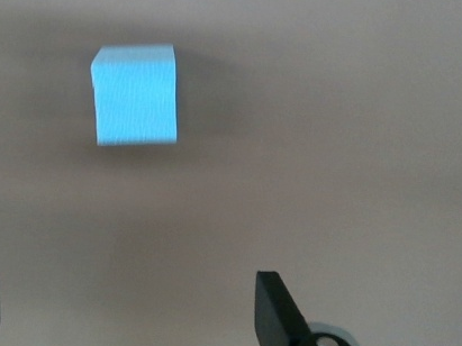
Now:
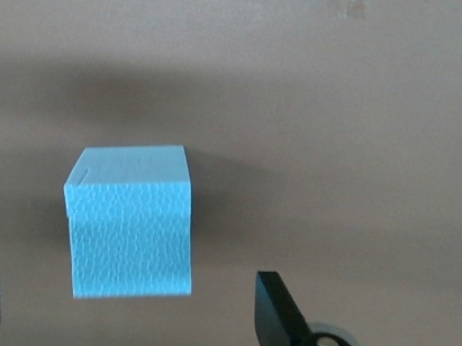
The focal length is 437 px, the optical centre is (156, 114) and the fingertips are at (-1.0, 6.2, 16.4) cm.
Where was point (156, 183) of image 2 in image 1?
[153, 62]
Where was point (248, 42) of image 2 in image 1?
out of view
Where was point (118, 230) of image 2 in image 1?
[127, 96]
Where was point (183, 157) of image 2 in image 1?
[172, 51]
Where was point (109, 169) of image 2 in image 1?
[120, 57]
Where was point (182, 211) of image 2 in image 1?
[170, 82]
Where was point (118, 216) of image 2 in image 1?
[127, 86]
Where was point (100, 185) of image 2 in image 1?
[115, 64]
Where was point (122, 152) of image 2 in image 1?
[129, 50]
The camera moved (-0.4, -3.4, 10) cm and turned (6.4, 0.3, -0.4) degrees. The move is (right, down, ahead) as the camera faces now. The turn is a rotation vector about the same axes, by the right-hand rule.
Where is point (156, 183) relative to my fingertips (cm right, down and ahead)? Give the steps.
Same point in image 1: (153, 62)
Lens distortion: small
Corrected for the turn = (153, 62) rotated by (-6.4, -0.3, 0.4) degrees = (151, 111)
Parallax in y = 111 - 183 = -72 px
Pixels from centre = 111 - 114 = -3 px
Depth = (focal length * move down - pixels from centre * move ahead) / parallax = (437 * (-3.4) - (-3) * 10) / (-72) = (-1485.8 - (-30)) / (-72) = -1455.8 / (-72) = 20.2 cm
Right of the camera = (x - centre x) * depth / focal length = (156 - 156) * 20.2 / 437 = 0.0 cm
Down from the camera = (y - centre y) * depth / focal length = (183 - 114) * 20.2 / 437 = 3.2 cm
From the fingertips = (right, down, depth) - fingertips = (0.0, 3.2, 20.2) - (-1.0, 6.2, 16.4) = (1.0, -3.0, 3.8) cm
Between the fingers? no
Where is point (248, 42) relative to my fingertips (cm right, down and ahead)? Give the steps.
Same point in image 1: out of view, so can't triangulate
Depth by eye ~ 24.8 cm
Right of the camera = (x - centre x) * depth / focal length = (248 - 156) * 24.8 / 437 = 5.2 cm
Down from the camera = (y - centre y) * depth / focal length = (42 - 114) * 24.8 / 437 = -4.1 cm
From the fingertips = (right, down, depth) - fingertips = (5.2, -4.1, 24.8) - (-1.0, 6.2, 16.4) = (6.2, -10.3, 8.4) cm
Between the fingers? no
